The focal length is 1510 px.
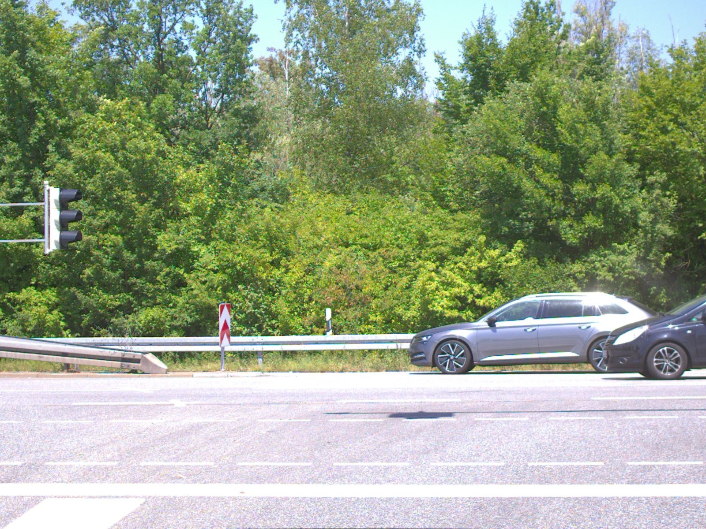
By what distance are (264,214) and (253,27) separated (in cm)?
587

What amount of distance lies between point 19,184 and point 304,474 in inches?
1084

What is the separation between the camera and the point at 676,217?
31.7 metres

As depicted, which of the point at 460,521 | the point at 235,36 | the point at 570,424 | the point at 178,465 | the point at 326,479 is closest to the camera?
the point at 460,521

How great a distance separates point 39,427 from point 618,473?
6.06 metres

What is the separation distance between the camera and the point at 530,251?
33127mm

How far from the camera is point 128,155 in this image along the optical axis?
3681 centimetres

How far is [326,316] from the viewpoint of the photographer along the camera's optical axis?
34387 mm

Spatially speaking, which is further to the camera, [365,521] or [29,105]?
[29,105]

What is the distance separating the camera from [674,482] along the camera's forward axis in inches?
386

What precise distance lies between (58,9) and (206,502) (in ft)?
108

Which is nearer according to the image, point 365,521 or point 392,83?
point 365,521

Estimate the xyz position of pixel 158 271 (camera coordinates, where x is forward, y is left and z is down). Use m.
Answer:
(36.46, 4.69, 0.17)

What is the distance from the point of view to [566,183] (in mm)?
32460

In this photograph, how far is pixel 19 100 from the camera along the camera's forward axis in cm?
3942

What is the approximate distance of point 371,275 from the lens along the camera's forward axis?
35.4 m

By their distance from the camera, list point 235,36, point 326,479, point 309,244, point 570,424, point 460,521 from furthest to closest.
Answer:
1. point 235,36
2. point 309,244
3. point 570,424
4. point 326,479
5. point 460,521

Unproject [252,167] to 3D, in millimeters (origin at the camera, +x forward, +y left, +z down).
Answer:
(36357, 2413, -2318)

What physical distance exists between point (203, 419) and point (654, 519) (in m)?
6.96

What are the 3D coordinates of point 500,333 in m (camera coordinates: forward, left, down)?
(28.69, -2.79, 1.30)

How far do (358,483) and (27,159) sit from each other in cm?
2849

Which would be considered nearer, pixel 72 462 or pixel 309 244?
pixel 72 462

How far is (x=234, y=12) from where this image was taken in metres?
40.1
